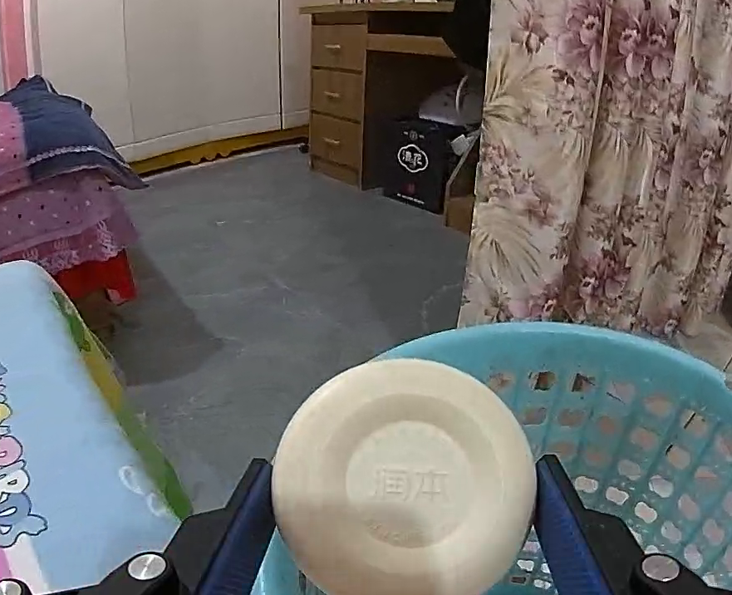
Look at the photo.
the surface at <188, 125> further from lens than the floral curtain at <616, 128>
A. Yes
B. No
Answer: A
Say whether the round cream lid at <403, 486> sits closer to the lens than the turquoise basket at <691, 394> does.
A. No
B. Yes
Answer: B
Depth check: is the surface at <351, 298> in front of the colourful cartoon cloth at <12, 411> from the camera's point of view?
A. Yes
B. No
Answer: B
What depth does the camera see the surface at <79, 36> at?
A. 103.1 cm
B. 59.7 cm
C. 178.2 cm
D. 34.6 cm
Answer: C
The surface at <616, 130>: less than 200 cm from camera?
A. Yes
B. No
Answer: A
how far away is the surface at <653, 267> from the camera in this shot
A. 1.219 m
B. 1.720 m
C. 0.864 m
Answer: C
